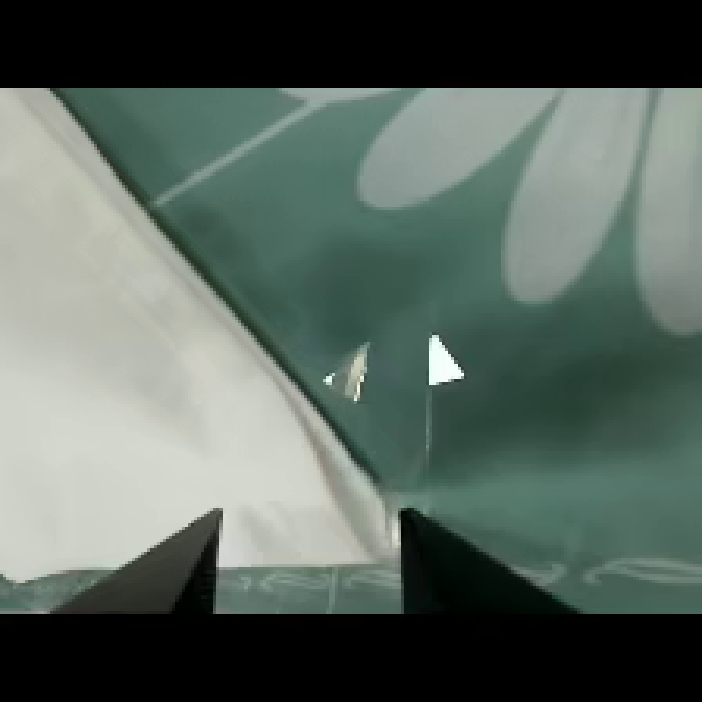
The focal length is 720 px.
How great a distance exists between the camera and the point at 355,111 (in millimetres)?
125

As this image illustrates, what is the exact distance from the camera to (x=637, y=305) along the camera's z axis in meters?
0.131

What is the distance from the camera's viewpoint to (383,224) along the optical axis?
13.9 centimetres

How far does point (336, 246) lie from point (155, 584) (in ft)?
0.254

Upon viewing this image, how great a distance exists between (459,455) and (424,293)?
0.166 feet

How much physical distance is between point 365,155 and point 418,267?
0.025 meters

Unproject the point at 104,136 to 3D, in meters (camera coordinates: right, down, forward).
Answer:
(-0.042, -0.053, 0.150)

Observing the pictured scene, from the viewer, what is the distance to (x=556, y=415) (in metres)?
0.157

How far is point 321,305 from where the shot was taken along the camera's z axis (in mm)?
161

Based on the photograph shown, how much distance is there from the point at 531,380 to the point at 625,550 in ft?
0.196

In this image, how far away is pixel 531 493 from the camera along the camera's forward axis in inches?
7.06

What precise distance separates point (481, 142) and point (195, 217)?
6.4 cm

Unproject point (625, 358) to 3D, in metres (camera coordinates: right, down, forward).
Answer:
(0.062, -0.006, 0.140)

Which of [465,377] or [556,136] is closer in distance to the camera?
[556,136]

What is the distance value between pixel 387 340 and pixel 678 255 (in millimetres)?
61

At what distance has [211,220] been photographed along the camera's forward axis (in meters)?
0.156

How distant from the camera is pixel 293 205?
144 mm

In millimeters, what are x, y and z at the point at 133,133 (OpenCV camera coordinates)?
(-35, -52, 147)

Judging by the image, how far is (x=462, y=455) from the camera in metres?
0.179
